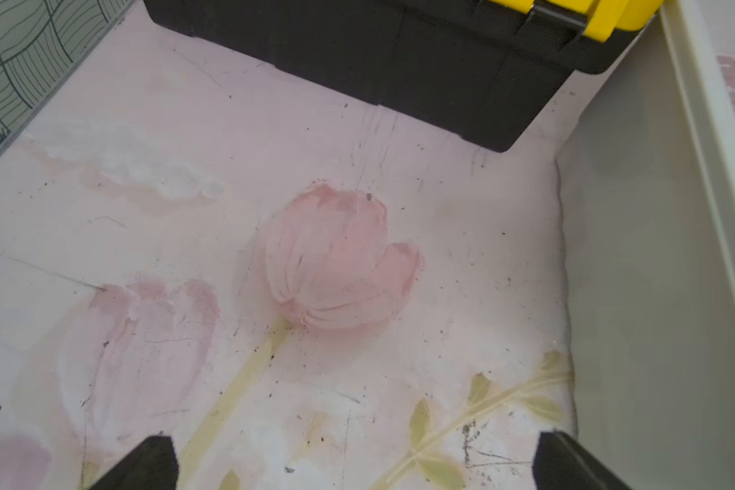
Operator: Robot, is the toolbox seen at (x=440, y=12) under 100 mm from your finger tips? True or false?
Robot: false
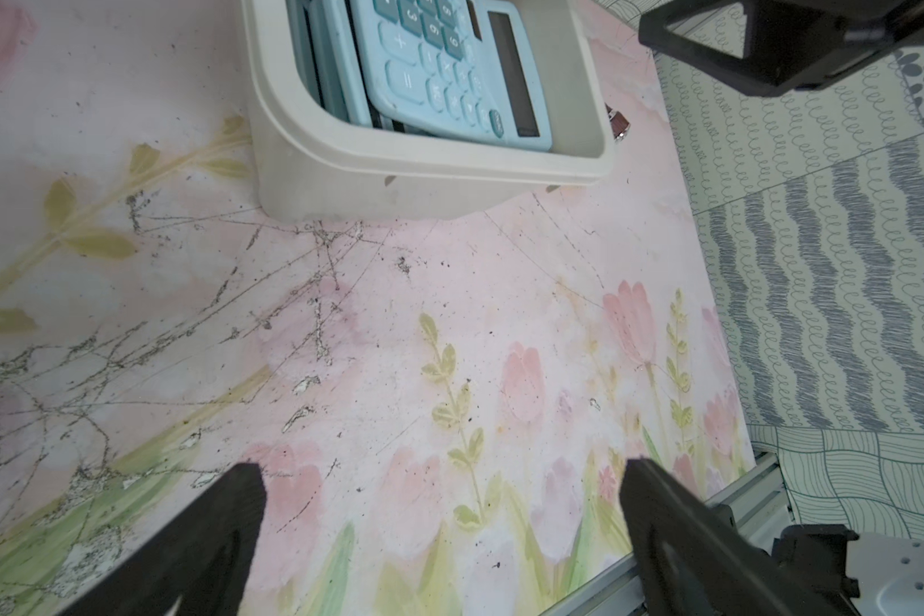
Operator: Robot, is the calculator seen at (x=452, y=79) under 90 mm from your finger tips? True or false?
Robot: false
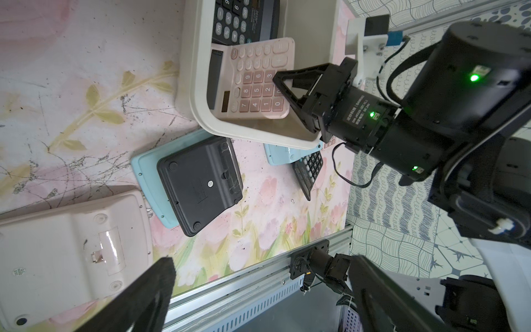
Operator: Robot, is the pink calculator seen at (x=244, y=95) under 110 mm from your finger tips? True or false?
Robot: false
